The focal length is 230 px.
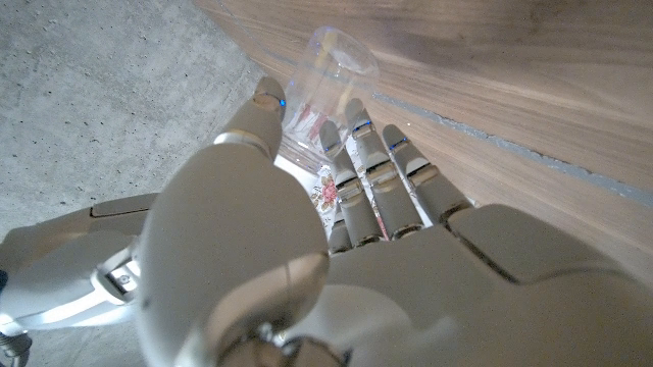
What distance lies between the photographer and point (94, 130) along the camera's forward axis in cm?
55.7

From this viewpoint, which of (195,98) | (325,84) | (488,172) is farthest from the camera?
(195,98)

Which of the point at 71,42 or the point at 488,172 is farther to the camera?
the point at 71,42

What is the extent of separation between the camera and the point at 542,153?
0.184 meters

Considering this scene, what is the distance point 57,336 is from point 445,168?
4.018ft

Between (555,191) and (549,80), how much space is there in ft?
0.480

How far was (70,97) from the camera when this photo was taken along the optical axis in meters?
0.506

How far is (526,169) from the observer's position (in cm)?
22.0

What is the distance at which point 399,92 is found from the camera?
0.834ft

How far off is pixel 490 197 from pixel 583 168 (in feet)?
0.663

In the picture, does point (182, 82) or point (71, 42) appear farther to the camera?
point (182, 82)

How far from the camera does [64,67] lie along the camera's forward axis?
481 mm

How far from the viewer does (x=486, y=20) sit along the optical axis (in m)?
0.121

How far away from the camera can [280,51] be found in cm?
41.9

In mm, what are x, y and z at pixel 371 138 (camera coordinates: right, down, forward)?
(31, -29, 139)

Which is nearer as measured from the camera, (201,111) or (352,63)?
(352,63)

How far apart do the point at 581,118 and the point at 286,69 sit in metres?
0.488

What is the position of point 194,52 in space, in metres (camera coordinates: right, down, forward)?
(-0.338, -0.335, 0.603)

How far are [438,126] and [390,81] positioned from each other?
0.077m

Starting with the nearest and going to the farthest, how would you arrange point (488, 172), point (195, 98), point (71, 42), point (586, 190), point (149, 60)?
point (586, 190), point (488, 172), point (71, 42), point (149, 60), point (195, 98)

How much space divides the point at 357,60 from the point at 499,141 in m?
0.166

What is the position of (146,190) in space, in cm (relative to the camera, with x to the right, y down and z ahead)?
(-53.5, 0.1, 69.3)

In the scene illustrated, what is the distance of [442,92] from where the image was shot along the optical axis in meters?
0.202
